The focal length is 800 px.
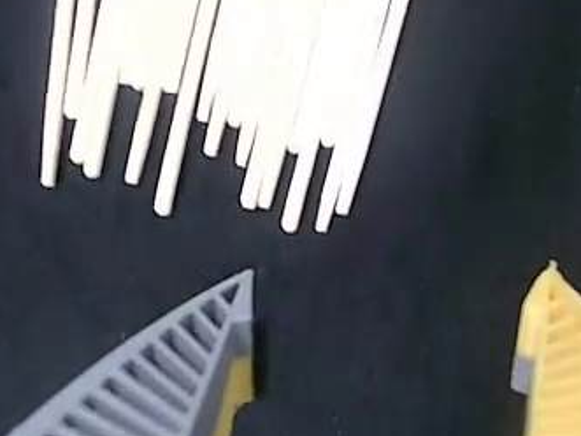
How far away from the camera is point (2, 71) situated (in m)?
0.279

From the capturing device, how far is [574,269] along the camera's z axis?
0.264 m

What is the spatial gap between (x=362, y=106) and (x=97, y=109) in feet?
0.300

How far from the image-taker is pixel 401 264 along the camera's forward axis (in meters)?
0.270

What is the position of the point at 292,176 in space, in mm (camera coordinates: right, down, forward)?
(1, -14, 270)

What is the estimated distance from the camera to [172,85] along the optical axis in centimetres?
27.1

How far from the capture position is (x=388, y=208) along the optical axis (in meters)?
0.268

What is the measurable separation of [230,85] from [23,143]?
0.076 m

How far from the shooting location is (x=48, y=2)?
275 millimetres

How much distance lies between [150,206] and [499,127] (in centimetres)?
12.2

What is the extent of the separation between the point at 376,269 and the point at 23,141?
0.429 feet

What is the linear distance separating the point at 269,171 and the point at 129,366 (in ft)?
0.544

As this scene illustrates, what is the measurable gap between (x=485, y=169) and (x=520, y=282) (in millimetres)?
39

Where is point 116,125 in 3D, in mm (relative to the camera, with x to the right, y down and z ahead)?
(-60, -32, 276)

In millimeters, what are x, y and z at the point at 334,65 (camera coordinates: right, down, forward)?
(15, -51, 264)

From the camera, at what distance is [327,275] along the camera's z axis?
273mm

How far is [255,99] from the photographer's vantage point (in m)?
0.268

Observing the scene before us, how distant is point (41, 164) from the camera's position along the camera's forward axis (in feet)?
0.920
